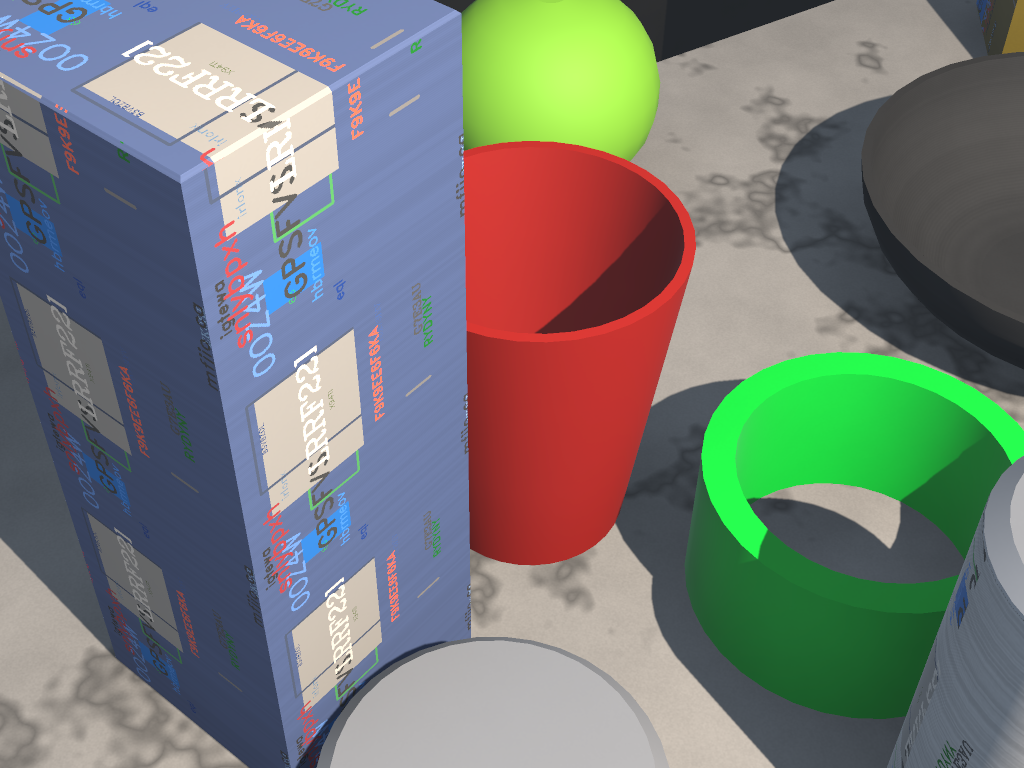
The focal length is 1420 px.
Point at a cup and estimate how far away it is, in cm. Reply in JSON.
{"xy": [563, 389], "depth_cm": 35.8}
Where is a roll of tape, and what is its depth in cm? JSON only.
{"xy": [850, 442], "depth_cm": 43.4}
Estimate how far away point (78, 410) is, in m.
0.310
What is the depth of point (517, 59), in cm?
49.6
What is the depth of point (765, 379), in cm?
41.1
